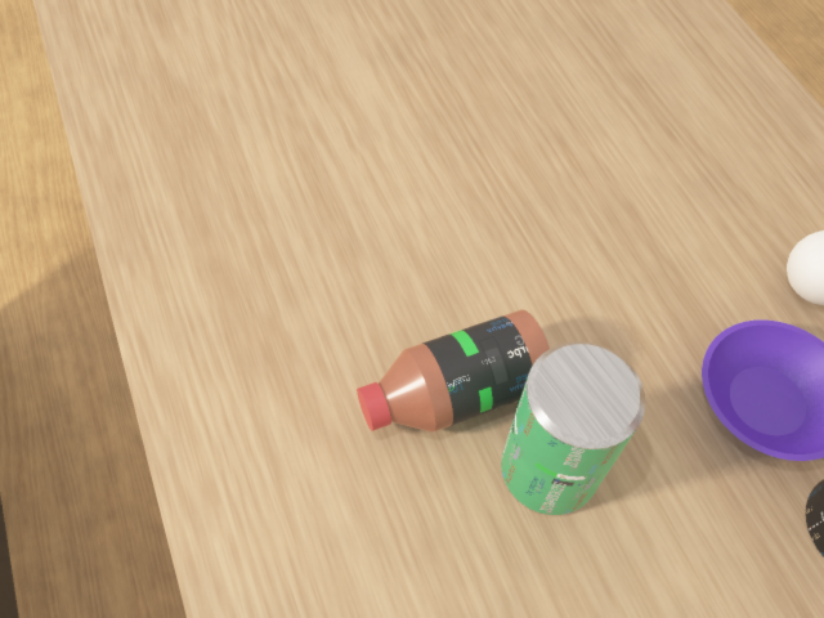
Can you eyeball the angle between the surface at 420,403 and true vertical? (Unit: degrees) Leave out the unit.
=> 37
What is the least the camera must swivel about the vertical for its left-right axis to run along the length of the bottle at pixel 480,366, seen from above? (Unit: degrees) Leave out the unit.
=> 22
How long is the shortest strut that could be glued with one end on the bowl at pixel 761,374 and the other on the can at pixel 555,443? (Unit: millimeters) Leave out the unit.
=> 80
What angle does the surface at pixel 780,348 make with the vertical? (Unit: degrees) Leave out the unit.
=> 47
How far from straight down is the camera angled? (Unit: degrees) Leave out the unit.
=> 32
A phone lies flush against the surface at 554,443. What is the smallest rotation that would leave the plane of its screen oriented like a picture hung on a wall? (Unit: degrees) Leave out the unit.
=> 1
